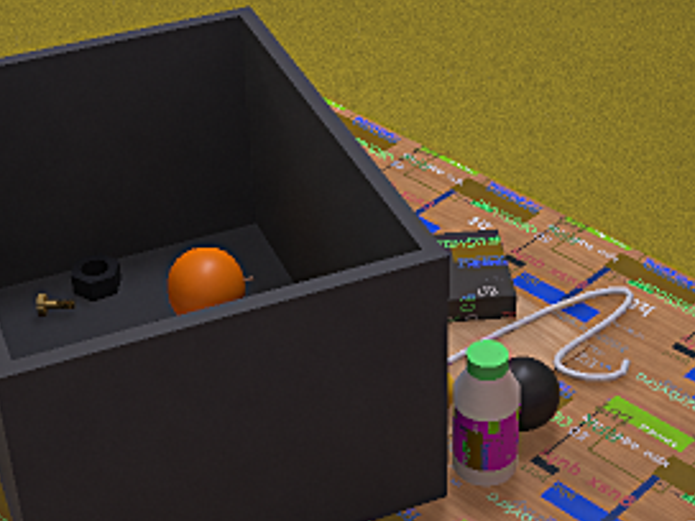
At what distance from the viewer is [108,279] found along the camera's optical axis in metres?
1.317

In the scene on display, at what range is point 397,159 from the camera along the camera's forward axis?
1.497 meters

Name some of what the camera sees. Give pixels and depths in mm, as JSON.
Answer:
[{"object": "nut", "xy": [95, 277], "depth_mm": 1317}, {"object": "bottle", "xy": [486, 417], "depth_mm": 1092}]

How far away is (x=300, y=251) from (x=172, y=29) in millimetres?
217

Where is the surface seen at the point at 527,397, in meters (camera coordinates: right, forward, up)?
(0.134, 1.139, -0.102)

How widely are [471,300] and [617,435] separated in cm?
17.6

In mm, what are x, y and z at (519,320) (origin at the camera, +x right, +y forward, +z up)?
(144, 1274, -50)

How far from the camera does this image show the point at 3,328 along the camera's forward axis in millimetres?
1296

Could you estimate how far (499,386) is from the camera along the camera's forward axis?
1088 millimetres

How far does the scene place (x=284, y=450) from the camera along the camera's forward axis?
1.035m

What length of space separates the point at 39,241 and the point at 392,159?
366 mm

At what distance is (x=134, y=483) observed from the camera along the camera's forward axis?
0.998 m

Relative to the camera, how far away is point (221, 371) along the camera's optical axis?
0.974 metres

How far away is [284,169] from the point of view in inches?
50.02
